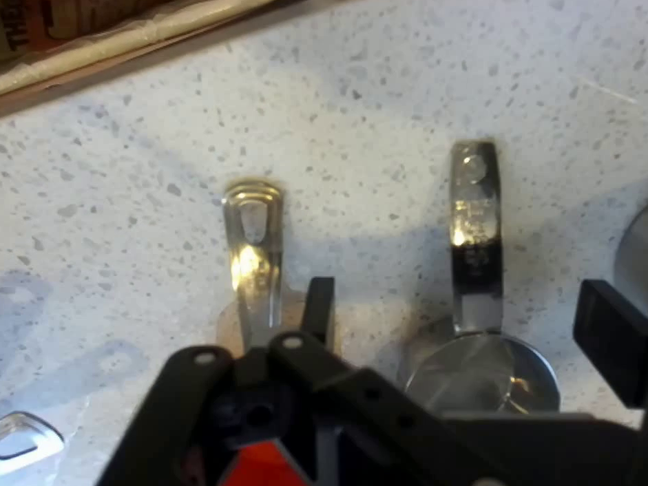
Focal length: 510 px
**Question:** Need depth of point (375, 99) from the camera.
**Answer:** About 16.1 centimeters

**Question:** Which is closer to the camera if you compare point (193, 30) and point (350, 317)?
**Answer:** Point (193, 30)

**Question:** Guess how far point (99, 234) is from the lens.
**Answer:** About 18.4 centimeters

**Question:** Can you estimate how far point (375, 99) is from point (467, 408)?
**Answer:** About 12.4 centimeters

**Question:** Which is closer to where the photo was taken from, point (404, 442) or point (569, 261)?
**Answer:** Point (404, 442)

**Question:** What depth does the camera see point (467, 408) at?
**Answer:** About 19.6 centimeters

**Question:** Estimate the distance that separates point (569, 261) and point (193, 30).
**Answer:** About 16.3 centimeters

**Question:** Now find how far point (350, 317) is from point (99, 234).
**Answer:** About 9.9 centimeters

